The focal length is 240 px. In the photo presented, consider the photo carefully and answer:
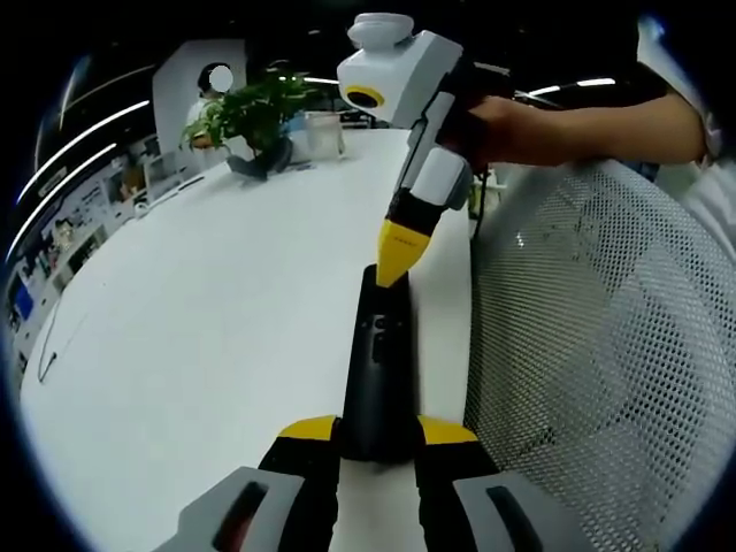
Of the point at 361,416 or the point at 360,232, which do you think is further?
the point at 360,232

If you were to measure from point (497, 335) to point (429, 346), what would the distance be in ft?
0.197

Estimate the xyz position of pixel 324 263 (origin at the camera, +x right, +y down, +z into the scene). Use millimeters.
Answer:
(-55, -30, 235)

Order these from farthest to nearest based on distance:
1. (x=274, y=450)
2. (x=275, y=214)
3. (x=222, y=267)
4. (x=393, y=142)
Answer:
(x=393, y=142)
(x=275, y=214)
(x=222, y=267)
(x=274, y=450)

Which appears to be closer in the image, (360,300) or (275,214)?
(360,300)

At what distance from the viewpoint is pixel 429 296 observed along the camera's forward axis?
19.7 cm

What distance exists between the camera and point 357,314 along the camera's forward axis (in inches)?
6.73

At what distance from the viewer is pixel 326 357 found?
0.161 meters

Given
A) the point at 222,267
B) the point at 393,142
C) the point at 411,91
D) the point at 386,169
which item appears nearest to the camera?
the point at 411,91

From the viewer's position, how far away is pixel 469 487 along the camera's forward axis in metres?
0.057

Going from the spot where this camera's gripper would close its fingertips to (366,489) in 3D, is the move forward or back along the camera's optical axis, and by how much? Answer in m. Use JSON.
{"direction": "back", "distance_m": 0.026}

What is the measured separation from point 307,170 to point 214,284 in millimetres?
397

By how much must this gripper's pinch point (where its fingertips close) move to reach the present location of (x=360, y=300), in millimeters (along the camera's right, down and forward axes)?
(-12, -46, 53)

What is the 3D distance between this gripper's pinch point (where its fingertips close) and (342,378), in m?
0.033

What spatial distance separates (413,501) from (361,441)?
46 millimetres

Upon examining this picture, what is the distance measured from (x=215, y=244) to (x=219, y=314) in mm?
151

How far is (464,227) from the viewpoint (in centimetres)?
27.7

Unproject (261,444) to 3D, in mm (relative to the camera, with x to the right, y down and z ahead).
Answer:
(-72, 90, 113)

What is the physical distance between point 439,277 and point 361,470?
6.51 inches

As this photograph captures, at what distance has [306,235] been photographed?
278mm

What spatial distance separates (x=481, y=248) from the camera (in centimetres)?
24.0

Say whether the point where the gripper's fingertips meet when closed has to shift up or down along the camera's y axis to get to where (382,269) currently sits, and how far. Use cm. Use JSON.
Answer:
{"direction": "up", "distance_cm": 6.7}

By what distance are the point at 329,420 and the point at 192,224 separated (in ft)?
1.456

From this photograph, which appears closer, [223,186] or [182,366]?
[182,366]

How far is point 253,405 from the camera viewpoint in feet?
0.431

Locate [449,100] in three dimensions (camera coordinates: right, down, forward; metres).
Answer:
(0.035, -0.100, 0.092)

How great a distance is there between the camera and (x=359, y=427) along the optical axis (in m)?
0.112
